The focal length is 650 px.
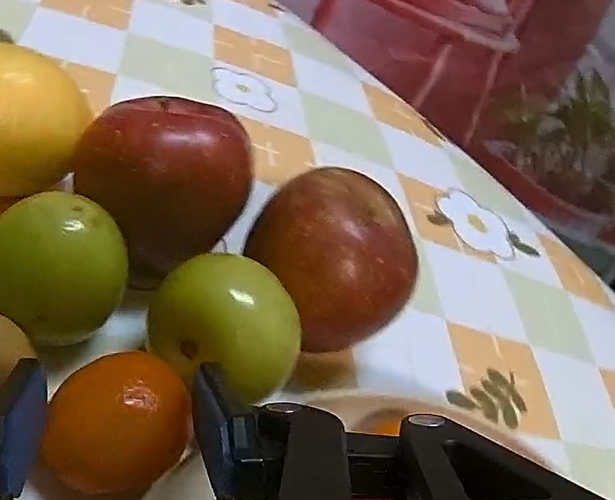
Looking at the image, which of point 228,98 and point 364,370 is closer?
point 364,370

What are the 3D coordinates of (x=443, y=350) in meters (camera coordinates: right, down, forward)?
(0.061, 0.043, 0.284)

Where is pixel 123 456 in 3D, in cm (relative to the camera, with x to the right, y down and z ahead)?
(-3.8, 4.5, 13.2)

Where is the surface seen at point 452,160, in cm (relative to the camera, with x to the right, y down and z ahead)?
(10.0, -5.8, 43.3)

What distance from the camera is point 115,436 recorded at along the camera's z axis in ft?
0.431

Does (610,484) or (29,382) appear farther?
(610,484)

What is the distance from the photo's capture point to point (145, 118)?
20.7cm

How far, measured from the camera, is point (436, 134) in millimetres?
455

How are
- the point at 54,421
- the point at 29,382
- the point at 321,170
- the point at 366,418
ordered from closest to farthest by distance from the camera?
1. the point at 29,382
2. the point at 54,421
3. the point at 366,418
4. the point at 321,170

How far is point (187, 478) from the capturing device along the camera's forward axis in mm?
152

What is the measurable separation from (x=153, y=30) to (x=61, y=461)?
0.306 meters

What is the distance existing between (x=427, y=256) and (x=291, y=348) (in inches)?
6.15

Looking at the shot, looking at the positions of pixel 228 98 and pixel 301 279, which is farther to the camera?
pixel 228 98

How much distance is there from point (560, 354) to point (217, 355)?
0.218 metres

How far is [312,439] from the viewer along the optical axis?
0.304ft

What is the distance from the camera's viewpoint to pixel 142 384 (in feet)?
0.449

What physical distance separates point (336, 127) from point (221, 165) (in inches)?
7.50

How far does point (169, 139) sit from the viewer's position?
20.3cm

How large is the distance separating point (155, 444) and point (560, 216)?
45.11 inches

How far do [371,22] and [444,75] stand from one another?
144mm

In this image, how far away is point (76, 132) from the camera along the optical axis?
0.215 metres

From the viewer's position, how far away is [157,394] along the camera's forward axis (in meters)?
0.138

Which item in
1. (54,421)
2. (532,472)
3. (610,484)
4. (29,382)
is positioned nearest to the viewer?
(532,472)
